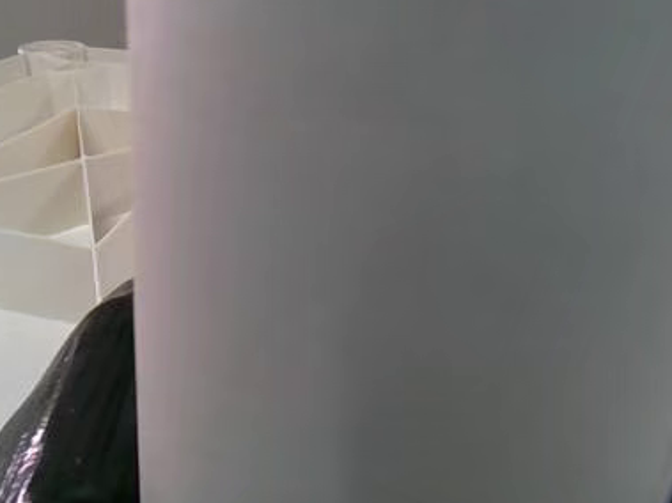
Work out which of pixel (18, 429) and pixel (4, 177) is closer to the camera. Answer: pixel (18, 429)
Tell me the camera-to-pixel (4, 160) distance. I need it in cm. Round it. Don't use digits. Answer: thirty-five centimetres
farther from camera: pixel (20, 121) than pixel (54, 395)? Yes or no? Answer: yes
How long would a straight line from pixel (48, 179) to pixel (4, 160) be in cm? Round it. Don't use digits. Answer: five centimetres
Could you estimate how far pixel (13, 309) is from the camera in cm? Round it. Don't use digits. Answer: twenty-five centimetres
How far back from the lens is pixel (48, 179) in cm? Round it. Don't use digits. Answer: thirty-two centimetres
